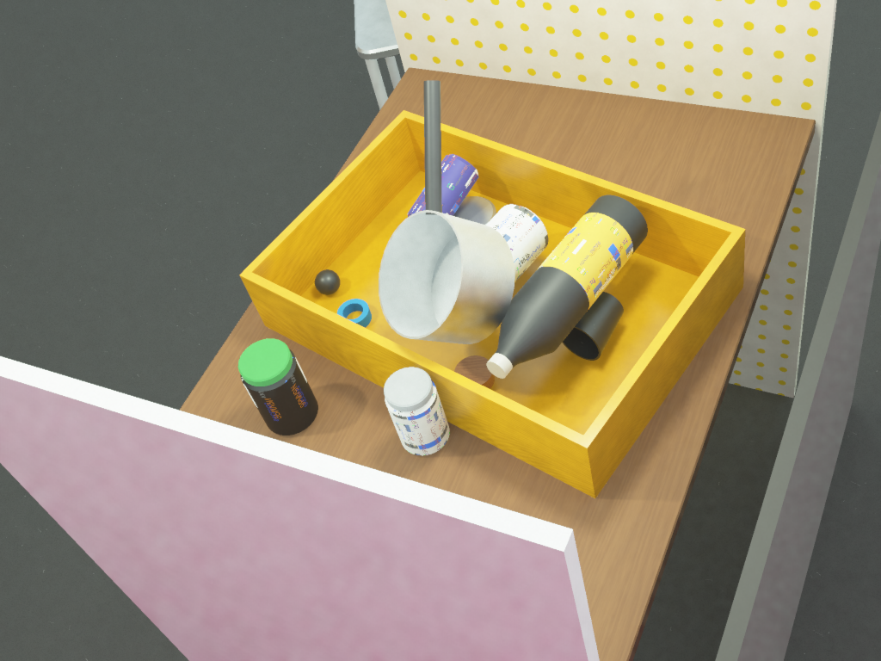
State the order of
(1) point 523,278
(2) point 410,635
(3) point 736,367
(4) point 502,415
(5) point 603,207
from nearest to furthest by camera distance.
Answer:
(2) point 410,635
(4) point 502,415
(5) point 603,207
(1) point 523,278
(3) point 736,367

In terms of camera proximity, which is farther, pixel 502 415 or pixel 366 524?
pixel 502 415

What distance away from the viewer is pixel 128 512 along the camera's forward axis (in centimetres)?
124.5

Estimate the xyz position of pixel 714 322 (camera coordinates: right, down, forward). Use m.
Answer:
(0.381, -0.011, 1.490)

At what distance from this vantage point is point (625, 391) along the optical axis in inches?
51.95

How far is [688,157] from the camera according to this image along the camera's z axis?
5.649ft

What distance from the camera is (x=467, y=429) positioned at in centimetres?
146.7

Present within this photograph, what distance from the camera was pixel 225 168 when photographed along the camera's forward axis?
10.374ft

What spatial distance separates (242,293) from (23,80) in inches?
57.04

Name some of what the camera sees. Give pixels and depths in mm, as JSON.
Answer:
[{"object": "jar", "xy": [416, 410], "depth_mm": 1382}, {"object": "pot", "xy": [435, 262], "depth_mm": 1518}]

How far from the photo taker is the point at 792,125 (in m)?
1.722

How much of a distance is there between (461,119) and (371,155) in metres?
0.258

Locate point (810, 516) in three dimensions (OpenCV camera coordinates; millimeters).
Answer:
(605, 304, 1752)

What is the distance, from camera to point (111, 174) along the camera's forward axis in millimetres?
3250

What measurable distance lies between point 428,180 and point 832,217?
60.70 inches

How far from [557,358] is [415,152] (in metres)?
0.480

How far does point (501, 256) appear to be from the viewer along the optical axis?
54.88 inches

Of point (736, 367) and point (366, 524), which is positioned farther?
point (736, 367)
